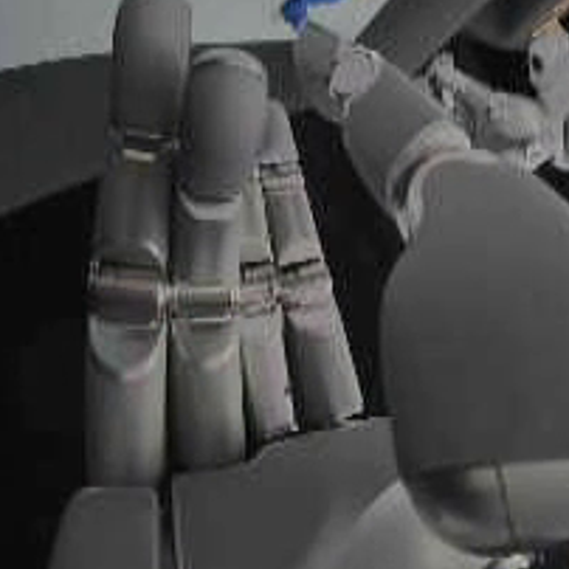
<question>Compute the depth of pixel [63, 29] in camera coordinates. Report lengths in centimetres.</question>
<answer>17.2cm</answer>
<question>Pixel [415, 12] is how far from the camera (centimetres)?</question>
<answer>47.8cm</answer>
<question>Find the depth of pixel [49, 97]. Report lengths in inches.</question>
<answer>9.1in</answer>
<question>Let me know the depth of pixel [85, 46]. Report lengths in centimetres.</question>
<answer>19.5cm</answer>
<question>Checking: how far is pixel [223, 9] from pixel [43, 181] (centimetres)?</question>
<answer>19.9cm</answer>
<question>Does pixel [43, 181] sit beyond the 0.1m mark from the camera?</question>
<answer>Yes</answer>
